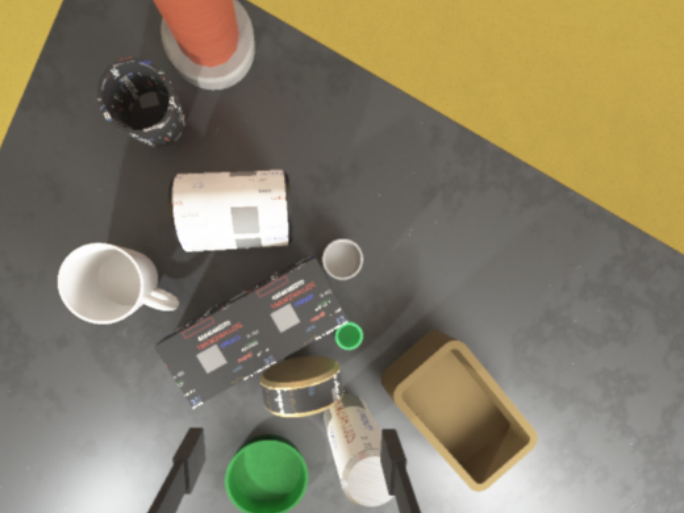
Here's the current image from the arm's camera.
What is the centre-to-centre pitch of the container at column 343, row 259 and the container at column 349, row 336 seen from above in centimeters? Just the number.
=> 8.5
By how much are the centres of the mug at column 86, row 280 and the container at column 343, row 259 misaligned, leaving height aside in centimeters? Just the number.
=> 23.1
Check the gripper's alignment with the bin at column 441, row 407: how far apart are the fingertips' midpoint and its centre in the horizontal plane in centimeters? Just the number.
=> 22.0
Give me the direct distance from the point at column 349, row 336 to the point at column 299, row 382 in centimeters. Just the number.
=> 10.3
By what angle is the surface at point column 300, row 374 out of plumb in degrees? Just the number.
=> 0
